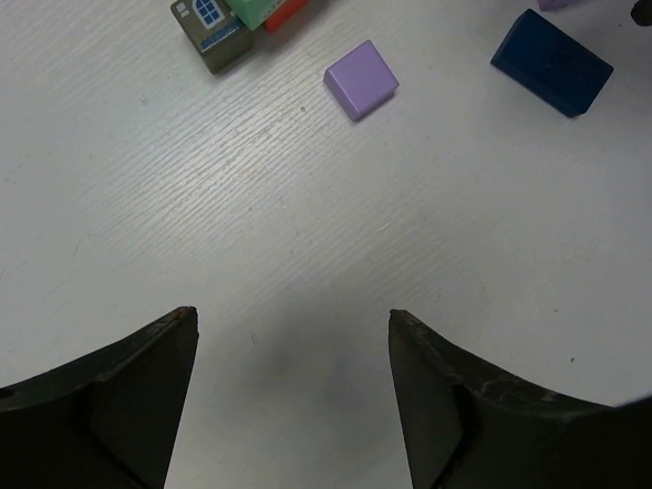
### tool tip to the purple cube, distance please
about 152 mm

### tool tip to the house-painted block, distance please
about 157 mm

